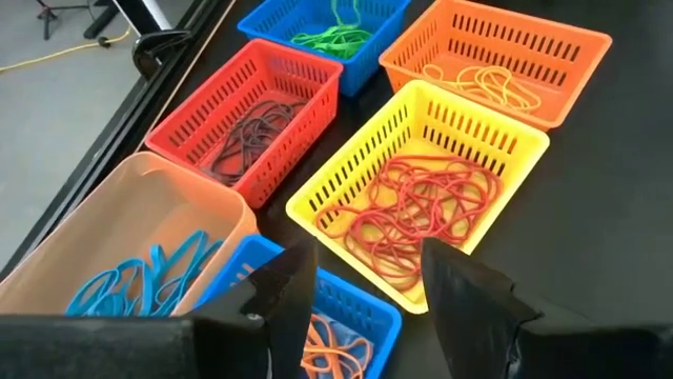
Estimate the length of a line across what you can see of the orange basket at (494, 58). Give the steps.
Physical span ≈ 15.3 cm
Edges: (399, 36), (585, 84)
Apparent span = sqrt((585 - 399)^2 + (84 - 36)^2) = 192 px
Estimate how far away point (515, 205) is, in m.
0.266
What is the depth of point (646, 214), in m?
0.245
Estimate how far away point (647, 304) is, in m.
0.216
